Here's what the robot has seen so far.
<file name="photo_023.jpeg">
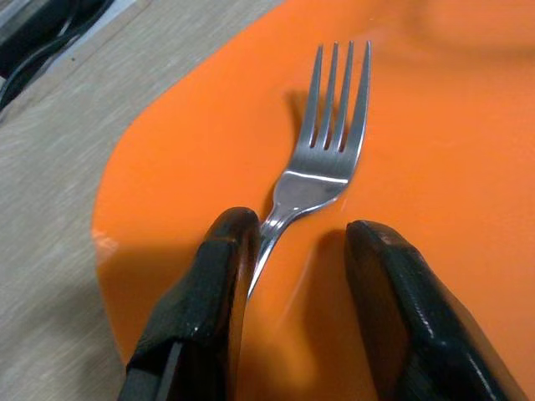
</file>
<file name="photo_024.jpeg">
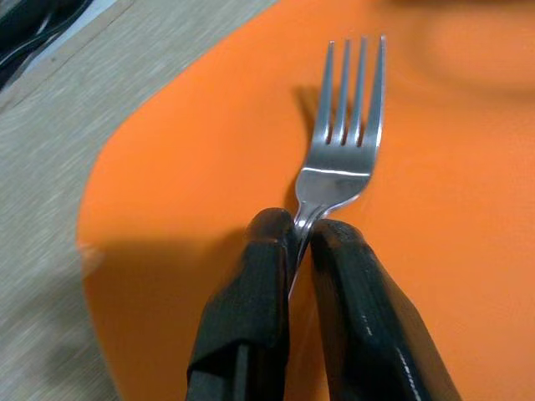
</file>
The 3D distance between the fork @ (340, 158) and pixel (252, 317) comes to 8.0 cm.
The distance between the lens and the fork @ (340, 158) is 12.6 cm.
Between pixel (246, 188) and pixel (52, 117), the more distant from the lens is pixel (52, 117).
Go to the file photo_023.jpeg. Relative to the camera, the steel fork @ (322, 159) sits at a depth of 12.3 cm.
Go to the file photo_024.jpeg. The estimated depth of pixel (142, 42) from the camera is 24.4 cm.
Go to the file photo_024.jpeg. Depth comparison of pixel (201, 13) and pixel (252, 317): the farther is pixel (201, 13).
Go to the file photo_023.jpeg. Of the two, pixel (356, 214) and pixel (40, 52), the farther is pixel (40, 52).
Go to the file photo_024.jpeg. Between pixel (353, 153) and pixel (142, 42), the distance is 19.9 cm.
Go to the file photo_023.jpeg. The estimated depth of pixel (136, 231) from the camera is 13.4 cm.
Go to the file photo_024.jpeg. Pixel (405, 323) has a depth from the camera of 6.1 cm.
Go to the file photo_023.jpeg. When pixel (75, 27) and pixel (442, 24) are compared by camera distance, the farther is pixel (75, 27).
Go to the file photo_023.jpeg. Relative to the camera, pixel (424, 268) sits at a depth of 7.1 cm.
